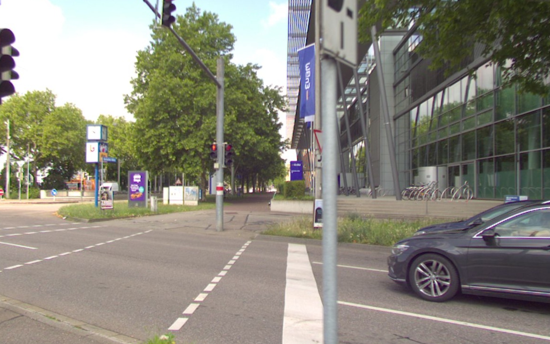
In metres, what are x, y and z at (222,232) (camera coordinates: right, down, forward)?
(-1.99, 2.23, 17.57)

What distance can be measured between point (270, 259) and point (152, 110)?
102 ft

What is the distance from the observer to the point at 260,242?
15031 millimetres

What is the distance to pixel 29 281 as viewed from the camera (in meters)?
7.77

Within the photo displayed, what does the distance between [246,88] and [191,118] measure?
6868 mm

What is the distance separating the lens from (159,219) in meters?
22.9

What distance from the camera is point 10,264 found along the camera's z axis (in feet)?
32.1

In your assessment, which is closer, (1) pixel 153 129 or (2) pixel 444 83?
(1) pixel 153 129

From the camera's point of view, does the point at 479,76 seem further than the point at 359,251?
Yes

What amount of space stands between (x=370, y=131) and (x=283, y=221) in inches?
361

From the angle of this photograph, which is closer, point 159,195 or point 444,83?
point 159,195

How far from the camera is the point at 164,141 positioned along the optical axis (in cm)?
3753

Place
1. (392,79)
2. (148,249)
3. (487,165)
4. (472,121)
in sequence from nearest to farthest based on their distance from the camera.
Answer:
(148,249) → (487,165) → (472,121) → (392,79)

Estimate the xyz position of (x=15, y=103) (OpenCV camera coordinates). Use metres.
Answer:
(-42.48, -10.93, 75.04)

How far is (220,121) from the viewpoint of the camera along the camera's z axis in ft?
123

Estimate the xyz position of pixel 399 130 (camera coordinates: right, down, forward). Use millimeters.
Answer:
(13678, -4410, 52953)

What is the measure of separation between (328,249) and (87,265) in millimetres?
6545

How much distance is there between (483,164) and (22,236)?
29080 millimetres

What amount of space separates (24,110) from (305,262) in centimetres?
7264

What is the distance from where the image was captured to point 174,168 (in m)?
43.7

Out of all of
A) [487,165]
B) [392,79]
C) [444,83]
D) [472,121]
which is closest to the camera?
[487,165]

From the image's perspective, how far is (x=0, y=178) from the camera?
75.8 metres

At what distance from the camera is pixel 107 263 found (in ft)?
33.2
